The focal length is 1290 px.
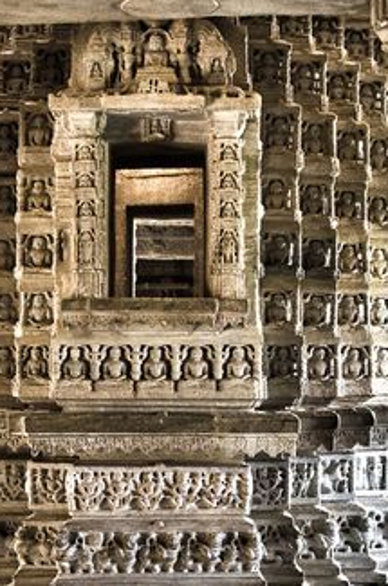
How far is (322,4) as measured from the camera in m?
5.39

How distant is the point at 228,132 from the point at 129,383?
1243 mm

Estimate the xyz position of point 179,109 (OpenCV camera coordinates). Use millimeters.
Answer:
(-67, -834, 6007)

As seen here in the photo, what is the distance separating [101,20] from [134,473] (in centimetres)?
201

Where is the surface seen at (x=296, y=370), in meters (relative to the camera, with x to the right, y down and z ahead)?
(0.52, 0.40, 6.58)

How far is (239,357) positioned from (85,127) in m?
1.28

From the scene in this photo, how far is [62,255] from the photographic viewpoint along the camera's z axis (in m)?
6.11

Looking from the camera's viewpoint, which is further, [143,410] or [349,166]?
[349,166]

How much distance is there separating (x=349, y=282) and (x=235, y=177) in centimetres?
134

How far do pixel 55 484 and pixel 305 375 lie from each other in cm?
148

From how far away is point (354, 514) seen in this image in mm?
7106

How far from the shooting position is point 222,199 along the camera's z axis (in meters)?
5.99

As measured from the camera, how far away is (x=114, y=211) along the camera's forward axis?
247 inches

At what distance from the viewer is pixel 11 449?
268 inches

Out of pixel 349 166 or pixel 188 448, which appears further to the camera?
pixel 349 166

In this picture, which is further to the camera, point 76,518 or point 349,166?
point 349,166

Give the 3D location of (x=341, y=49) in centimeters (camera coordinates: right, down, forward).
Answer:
(73, -119, 653)

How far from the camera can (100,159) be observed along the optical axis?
606 cm

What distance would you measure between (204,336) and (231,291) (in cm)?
26

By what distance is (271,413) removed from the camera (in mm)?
6022

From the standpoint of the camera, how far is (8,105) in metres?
6.85
